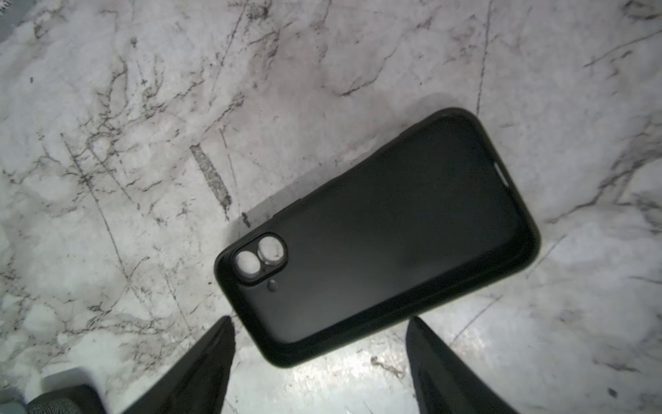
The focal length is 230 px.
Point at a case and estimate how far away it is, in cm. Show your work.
Position in the image: (387, 232)
Edges: (246, 328), (509, 173)
Span in pixels = √((509 - 246)² + (328 - 173)²) = 305 px
True span ≈ 15.4 cm
Distance = focal length × true span / span in pixels = 230 × 15.4 / 305 = 11.6 cm
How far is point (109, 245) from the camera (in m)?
0.165
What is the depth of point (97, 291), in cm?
17.4
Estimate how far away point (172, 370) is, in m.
0.067
